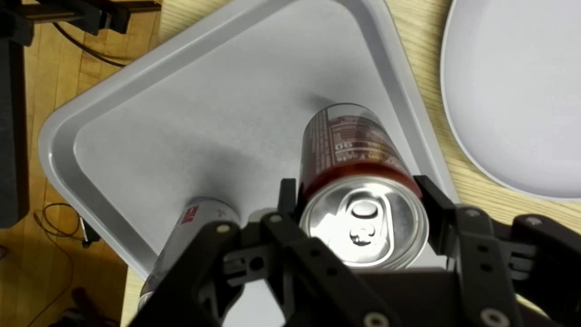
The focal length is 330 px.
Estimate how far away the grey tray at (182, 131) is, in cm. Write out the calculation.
Actual span: about 30.7 cm
Opposite edges: (46, 174), (414, 82)
Apparent span = sqrt((414 - 46)^2 + (174 - 82)^2) = 379 px
Depth = focal length * actual span / apparent span = 330 * 30.7 / 379 = 26.7 cm
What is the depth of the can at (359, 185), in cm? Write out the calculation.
Actual span: about 5.0 cm
Opposite edges: (299, 185), (417, 185)
Apparent span = 417 - 299 = 118 px
Depth = focal length * actual span / apparent span = 330 * 5.0 / 118 = 14.0 cm
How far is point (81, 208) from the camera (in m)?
0.30
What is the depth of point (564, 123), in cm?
26.8
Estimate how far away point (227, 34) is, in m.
0.24
